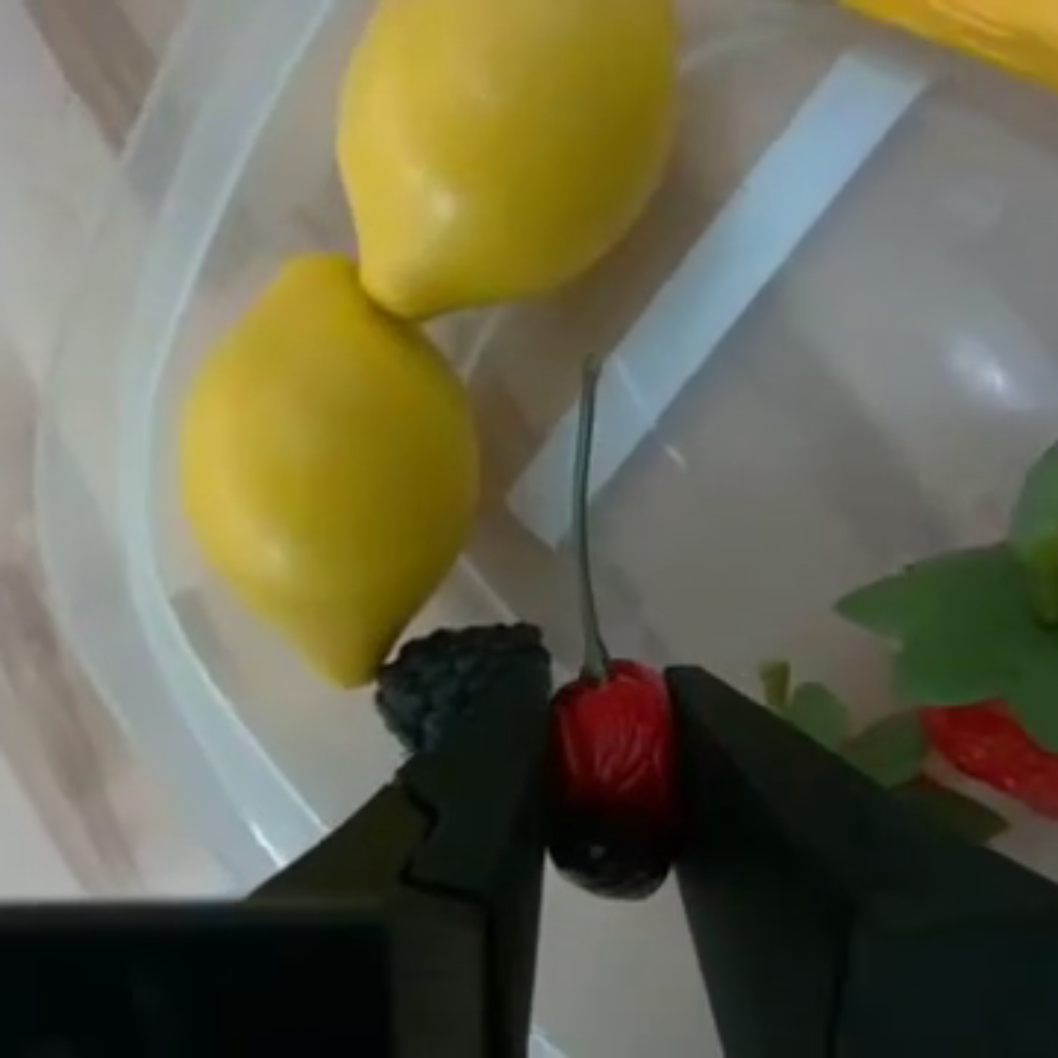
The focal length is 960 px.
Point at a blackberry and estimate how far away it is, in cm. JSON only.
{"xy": [445, 671], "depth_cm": 14.5}
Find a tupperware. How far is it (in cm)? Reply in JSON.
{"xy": [891, 307], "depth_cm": 14.0}
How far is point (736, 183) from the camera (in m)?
0.146
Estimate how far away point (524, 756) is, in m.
0.080
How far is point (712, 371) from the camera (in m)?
0.150
